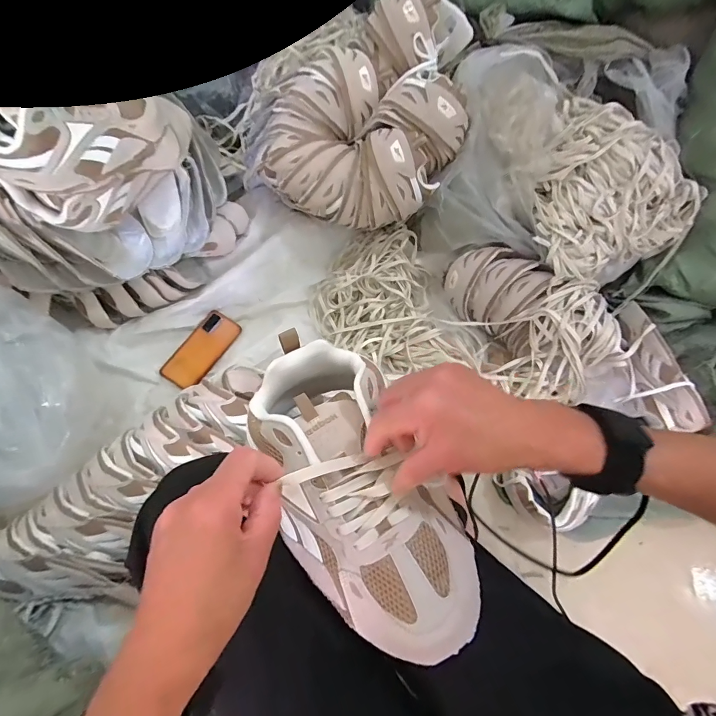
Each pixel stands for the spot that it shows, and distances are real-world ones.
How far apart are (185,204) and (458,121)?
520 mm

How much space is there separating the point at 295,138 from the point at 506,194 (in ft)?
1.30

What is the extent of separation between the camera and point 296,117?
0.65 meters

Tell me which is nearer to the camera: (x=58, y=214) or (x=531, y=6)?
(x=58, y=214)

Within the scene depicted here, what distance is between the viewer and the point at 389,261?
2.445 ft

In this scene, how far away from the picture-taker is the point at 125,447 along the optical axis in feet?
1.81

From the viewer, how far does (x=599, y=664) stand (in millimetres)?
311

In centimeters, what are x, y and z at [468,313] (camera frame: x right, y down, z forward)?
(22.3, -9.1, 74.1)

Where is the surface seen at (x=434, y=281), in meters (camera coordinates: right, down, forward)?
(0.164, -0.163, 0.778)

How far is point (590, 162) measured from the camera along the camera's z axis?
0.60 meters

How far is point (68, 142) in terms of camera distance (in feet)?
1.44

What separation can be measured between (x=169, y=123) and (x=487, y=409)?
638mm

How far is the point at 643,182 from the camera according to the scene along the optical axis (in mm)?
595

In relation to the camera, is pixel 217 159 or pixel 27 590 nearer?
pixel 27 590

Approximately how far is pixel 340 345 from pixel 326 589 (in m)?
0.49

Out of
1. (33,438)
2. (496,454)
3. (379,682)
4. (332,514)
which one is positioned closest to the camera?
(496,454)

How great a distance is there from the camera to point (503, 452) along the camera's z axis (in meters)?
0.22

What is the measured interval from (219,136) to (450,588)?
1.07 m

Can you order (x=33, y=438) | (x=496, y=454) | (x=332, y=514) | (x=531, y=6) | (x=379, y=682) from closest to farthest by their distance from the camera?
(x=496, y=454), (x=332, y=514), (x=379, y=682), (x=33, y=438), (x=531, y=6)

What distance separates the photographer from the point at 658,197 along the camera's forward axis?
0.62m

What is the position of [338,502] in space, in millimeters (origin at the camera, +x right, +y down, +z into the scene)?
(-14, 103, 266)

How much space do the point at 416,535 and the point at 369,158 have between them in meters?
0.60

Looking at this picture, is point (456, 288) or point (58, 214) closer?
point (58, 214)
